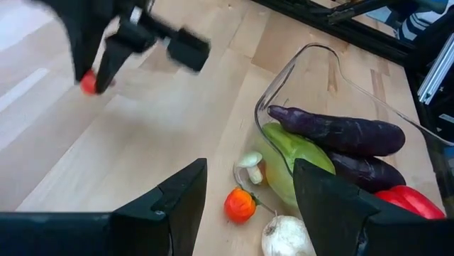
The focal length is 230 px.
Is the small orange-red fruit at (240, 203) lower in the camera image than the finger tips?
Yes
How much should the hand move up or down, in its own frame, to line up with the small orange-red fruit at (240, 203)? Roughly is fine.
0.08 m down
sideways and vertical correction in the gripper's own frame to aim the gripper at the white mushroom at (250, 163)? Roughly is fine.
0.01 m right, 0.06 m down
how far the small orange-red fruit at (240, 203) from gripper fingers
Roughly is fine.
Roughly 0.12 m
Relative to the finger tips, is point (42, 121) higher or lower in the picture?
Higher
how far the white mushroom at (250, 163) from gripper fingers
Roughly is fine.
Roughly 0.14 m
